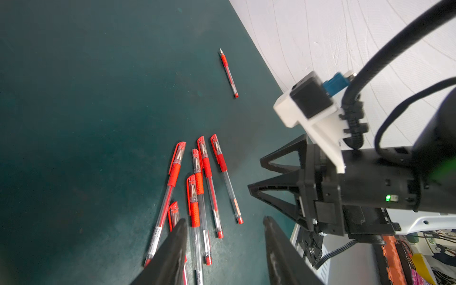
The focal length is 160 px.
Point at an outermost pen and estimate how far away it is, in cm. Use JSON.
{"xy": [222, 55], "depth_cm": 40.4}
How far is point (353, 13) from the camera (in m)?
0.442
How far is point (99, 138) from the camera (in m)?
0.183
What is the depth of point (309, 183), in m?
0.162
